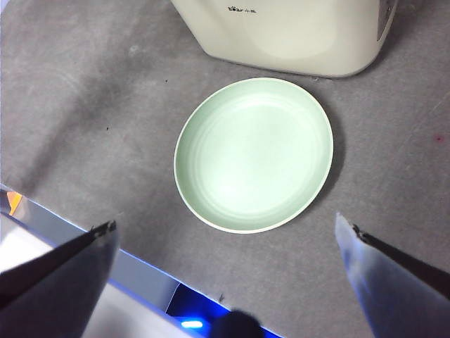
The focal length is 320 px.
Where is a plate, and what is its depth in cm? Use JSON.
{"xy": [253, 155], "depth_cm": 39.8}
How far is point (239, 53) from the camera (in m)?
0.41
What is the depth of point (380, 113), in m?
0.36
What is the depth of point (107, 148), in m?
0.49
